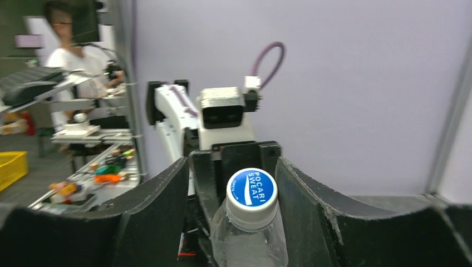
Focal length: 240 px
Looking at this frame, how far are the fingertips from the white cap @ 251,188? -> 23 mm
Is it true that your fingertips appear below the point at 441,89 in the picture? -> Yes
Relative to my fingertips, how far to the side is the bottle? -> Right: 7 mm
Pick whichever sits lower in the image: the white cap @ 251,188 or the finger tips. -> The white cap @ 251,188
